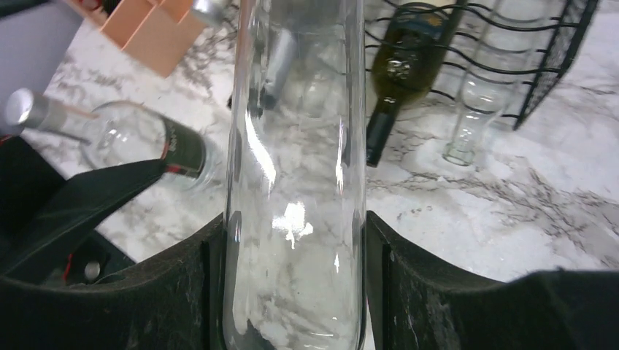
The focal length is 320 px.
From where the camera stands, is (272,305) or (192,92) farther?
(192,92)

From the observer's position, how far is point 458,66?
0.39m

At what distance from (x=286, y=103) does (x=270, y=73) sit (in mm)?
14

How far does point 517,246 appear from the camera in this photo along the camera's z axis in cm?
34.0

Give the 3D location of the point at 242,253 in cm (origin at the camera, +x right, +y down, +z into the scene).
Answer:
(-2.5, 2.8, 11.4)

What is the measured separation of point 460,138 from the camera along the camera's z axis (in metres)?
0.38

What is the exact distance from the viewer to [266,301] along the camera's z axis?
0.11 m

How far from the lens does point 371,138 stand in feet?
1.15

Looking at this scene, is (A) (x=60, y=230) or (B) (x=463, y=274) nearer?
(B) (x=463, y=274)

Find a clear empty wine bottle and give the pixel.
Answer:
(295,182)

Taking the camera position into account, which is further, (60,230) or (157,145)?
(157,145)

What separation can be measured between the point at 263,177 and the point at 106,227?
51.3cm

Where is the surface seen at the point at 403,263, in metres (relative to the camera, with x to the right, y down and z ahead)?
(0.024, 0.023, 0.083)

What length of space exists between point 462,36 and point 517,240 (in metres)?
0.26

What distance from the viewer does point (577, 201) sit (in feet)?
1.09

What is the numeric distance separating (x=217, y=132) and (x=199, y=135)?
4.1 centimetres

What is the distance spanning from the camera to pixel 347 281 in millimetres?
115

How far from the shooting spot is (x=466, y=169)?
0.37m
